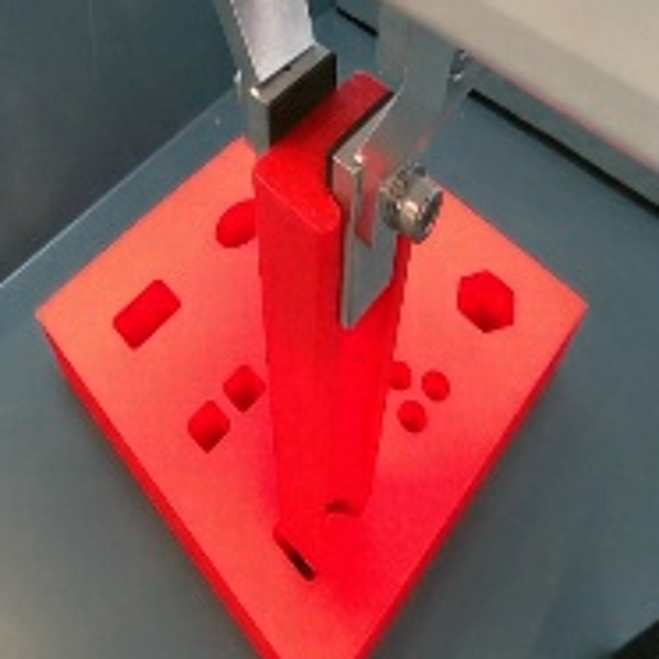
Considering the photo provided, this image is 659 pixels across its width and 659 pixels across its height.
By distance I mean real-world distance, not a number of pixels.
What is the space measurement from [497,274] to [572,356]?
7.9cm

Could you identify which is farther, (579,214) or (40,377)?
(579,214)

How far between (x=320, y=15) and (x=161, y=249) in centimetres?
30.2

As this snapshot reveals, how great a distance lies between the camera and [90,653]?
26.8cm

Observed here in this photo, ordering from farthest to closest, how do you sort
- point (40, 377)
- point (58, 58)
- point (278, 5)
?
point (58, 58)
point (40, 377)
point (278, 5)

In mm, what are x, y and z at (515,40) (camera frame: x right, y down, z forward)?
(24, -28, 74)

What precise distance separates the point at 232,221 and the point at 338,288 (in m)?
0.233

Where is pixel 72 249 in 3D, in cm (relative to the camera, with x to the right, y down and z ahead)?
(-18.9, -4.4, 39.7)

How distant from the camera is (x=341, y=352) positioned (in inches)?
6.30

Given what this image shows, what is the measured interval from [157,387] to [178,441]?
0.092 feet

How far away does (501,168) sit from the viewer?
1.492 feet

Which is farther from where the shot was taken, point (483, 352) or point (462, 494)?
point (483, 352)

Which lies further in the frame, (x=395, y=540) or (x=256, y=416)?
(x=256, y=416)

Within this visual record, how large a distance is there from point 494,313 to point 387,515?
135mm

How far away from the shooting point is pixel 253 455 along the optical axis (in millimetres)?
272

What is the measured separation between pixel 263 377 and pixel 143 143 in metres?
0.225

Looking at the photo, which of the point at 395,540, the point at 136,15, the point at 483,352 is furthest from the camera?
the point at 136,15

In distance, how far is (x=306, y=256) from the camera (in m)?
0.127

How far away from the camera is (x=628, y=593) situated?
0.299 meters

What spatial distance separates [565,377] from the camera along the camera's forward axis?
36.3cm

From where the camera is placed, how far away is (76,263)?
1.285 ft

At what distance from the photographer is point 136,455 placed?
0.885ft

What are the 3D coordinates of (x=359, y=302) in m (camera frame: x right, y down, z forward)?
(0.008, -0.005, 0.143)
